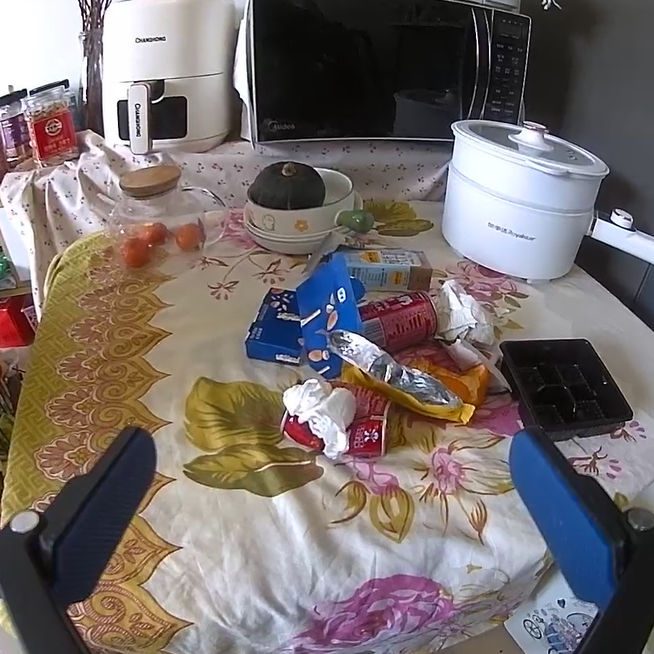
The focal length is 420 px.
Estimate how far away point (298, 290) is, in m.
0.432
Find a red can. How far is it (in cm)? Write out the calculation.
Position in the image: (400, 322)
Edge pixels: (392, 297), (405, 347)
Size in the image = √((405 − 392)² + (347 − 297)²) = 52 px
Real size ≈ 5.0 cm
Distance from the camera = focal length × real size / size in the image = 420 × 5.0 / 52 = 40.4 cm
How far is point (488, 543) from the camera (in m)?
0.260
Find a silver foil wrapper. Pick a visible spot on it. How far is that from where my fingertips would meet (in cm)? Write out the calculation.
Where the fingertips would meet: pixel (330, 422), depth ≈ 13.1 cm
Silver foil wrapper: pixel (354, 349), depth ≈ 32.2 cm
Forward = object depth − fingertip depth = 32.2 − 13.1 = 19.1 cm
Right of the fingertips ≈ 1.9 cm
Down from the fingertips ≈ -0.7 cm
Straight-line distance = √(forward² + right² + down²) = √(19.1² + 1.9² + (-0.7)²) = 19.2 cm
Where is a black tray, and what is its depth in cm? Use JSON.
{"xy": [567, 393], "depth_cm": 34.3}
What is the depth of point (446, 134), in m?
0.634
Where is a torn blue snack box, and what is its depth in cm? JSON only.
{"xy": [324, 297], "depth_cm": 39.9}
